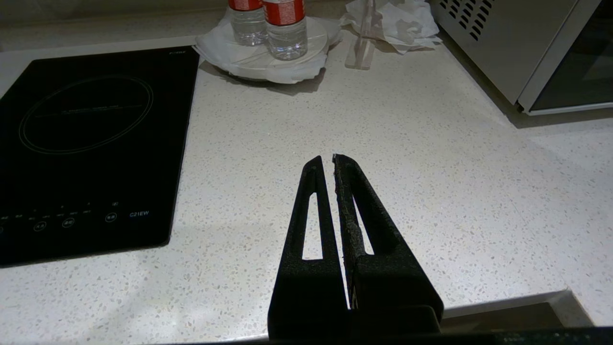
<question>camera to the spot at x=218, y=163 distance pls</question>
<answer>Approx. 0.40 m</answer>
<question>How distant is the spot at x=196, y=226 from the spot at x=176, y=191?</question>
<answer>Approx. 0.06 m</answer>
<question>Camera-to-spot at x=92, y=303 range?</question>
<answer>Approx. 0.29 m</answer>
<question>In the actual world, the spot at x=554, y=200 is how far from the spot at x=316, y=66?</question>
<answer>Approx. 0.36 m</answer>
